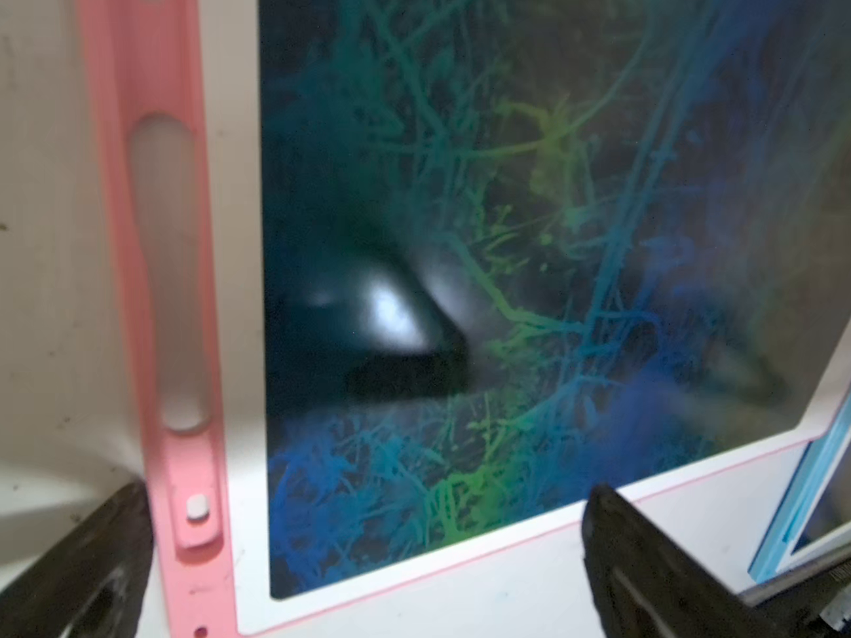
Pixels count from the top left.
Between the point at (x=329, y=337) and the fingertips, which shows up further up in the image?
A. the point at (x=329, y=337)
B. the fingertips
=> A.
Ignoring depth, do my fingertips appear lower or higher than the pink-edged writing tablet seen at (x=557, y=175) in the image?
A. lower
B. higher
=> A.
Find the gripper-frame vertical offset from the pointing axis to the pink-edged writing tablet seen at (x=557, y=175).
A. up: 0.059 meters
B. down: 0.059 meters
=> A.
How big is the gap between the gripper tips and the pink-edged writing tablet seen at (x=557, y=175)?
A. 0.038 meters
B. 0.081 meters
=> B.
